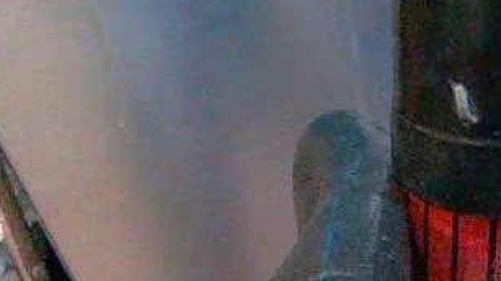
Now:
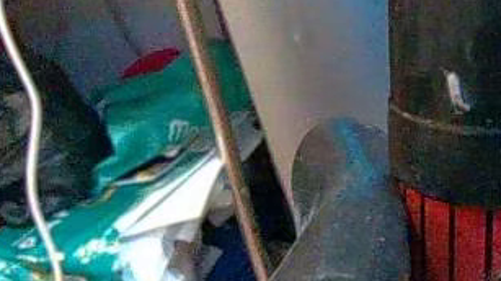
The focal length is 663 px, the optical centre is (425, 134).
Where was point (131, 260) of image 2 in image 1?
out of view
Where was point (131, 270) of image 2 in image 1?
out of view
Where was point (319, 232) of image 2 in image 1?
on the gripper
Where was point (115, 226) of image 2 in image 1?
out of view
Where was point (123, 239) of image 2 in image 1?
out of view
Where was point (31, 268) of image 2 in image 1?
out of view
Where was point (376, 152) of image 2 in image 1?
on the gripper
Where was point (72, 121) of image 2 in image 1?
out of view
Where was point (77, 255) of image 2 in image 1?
out of view
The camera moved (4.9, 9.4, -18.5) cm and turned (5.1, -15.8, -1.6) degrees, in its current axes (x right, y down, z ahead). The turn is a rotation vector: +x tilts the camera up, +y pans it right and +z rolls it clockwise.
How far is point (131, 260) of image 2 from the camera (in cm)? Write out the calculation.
Same point in image 1: out of view, so can't triangulate
Depth ≈ 71.6 cm
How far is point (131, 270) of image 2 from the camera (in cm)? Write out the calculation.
Same point in image 1: out of view, so can't triangulate
Depth ≈ 71.6 cm
